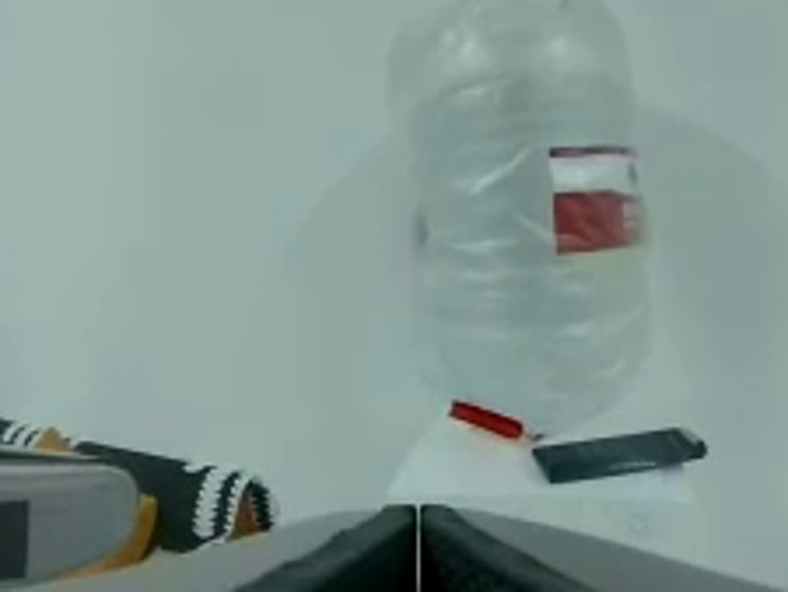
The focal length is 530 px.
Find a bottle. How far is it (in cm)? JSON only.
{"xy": [513, 89], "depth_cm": 49.3}
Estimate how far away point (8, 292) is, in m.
1.196
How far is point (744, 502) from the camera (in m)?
0.682
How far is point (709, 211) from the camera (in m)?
0.688
